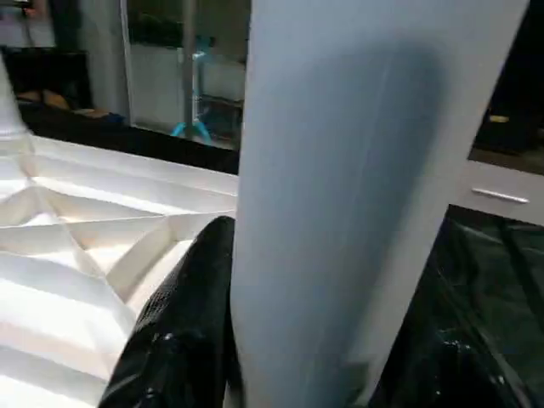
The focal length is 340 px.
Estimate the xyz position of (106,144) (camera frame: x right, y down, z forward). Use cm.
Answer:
(-30.1, -11.6, 62.2)

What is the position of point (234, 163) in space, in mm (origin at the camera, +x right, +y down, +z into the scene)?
(-64, -77, 604)

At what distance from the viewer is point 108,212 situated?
1.373 feet

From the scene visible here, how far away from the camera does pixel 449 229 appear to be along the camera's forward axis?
1.520ft

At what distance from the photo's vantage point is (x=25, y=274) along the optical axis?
300 millimetres

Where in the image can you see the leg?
(357, 170)

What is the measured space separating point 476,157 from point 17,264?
1374 millimetres

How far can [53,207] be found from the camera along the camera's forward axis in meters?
0.409

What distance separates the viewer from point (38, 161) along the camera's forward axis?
50.3 cm

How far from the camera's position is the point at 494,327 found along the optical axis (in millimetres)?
311

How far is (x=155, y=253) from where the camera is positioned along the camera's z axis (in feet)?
1.179

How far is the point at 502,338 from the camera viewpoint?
0.989 feet
